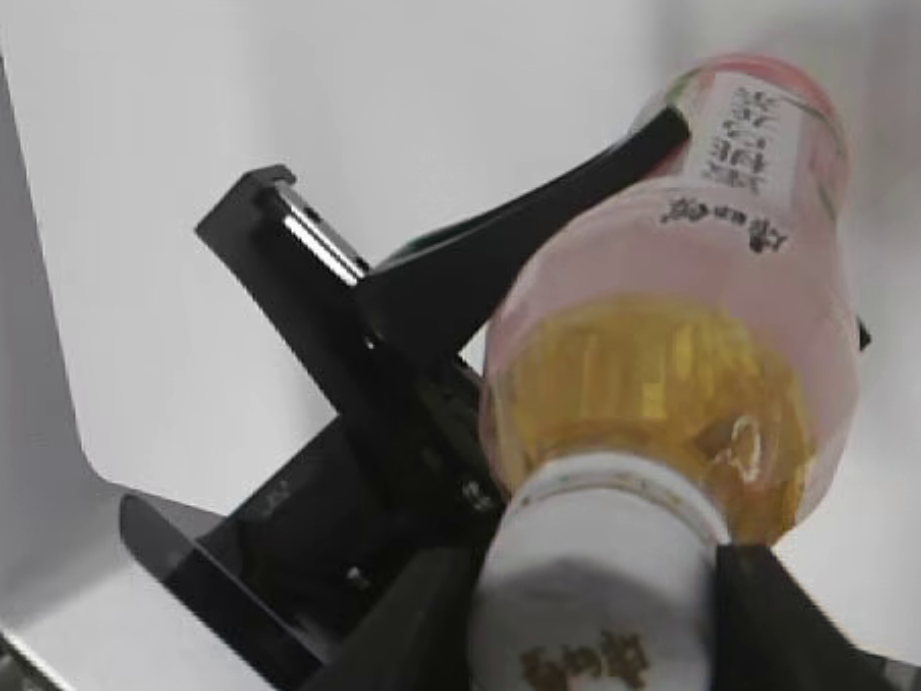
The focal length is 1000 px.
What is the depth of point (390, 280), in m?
0.208
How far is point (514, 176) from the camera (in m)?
0.393
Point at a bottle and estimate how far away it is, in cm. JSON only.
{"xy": [675, 337], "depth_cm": 13.9}
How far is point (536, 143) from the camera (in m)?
0.382
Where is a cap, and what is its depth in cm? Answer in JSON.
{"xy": [593, 600], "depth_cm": 11.0}
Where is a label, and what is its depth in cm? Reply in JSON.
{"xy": [748, 121], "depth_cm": 22.8}
